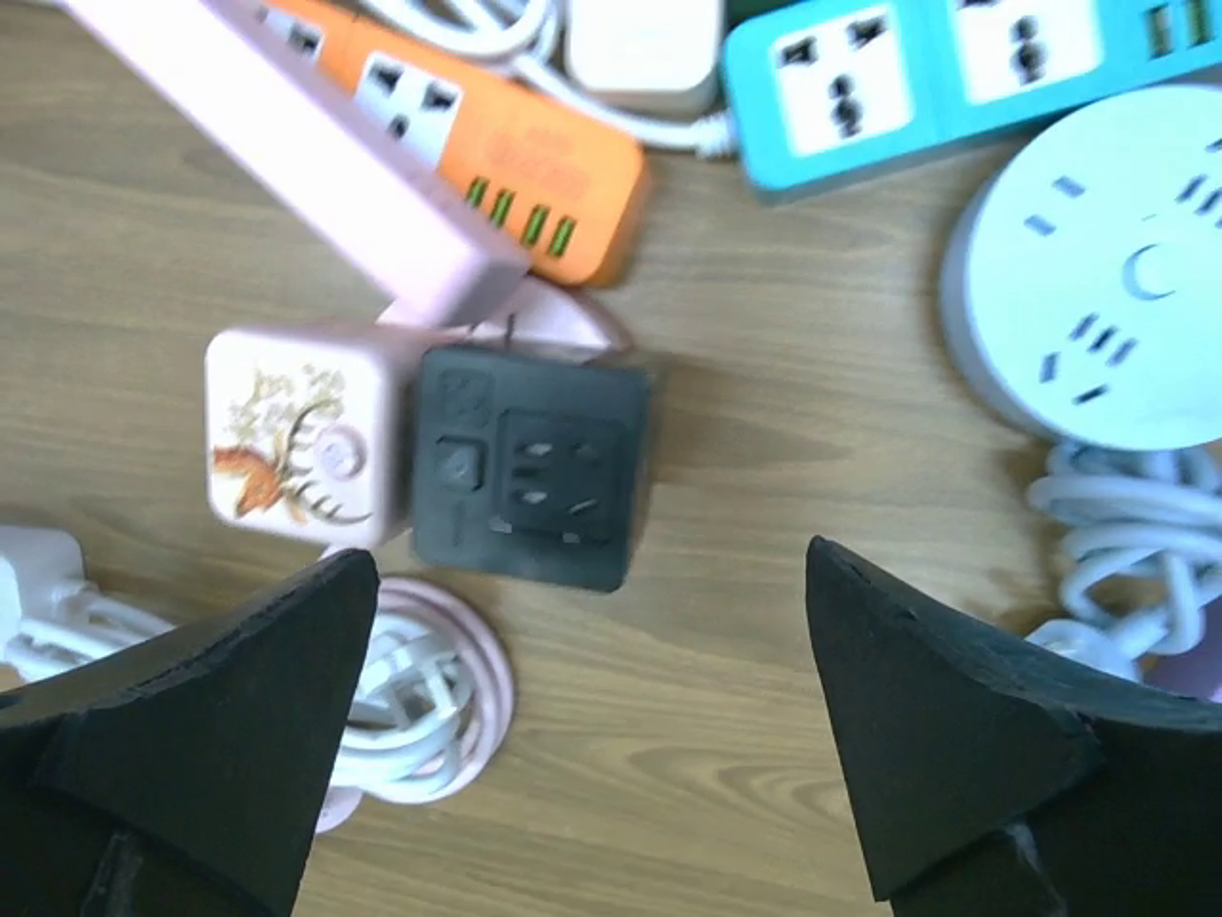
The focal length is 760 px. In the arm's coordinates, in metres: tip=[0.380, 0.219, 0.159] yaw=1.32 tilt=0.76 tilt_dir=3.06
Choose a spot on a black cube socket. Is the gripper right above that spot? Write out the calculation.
Black cube socket: pixel (531, 444)
Where the gripper would land: (621, 519)
Error right in the picture ≈ -0.021 m
Error up in the picture ≈ 0.019 m
Picture right, in the arm's axes = (cos(yaw), sin(yaw)) = (cos(1.32), sin(1.32)) = (0.248, 0.969)
Picture up, in the arm's axes = (-sin(yaw), cos(yaw)) = (-0.969, 0.248)
Move = error right × picture right + error up × picture up = -0.021 × (0.248, 0.969) + 0.019 × (-0.969, 0.248) = (-0.024, -0.016) m
Target = tip + move = (0.380, 0.219) + (-0.024, -0.016) = (0.356, 0.203) m
Distance to move = √((-0.024)² + (-0.016)²) = 0.029 m
Lined up (within 0.02 m)? 0.029 ≥ 0.02, so no
